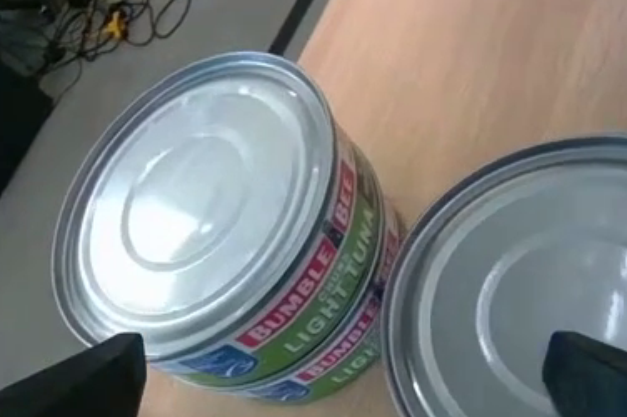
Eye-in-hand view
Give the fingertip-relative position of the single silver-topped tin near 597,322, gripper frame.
5.0 centimetres to the right, 0.6 centimetres up and 0.3 centimetres forward.
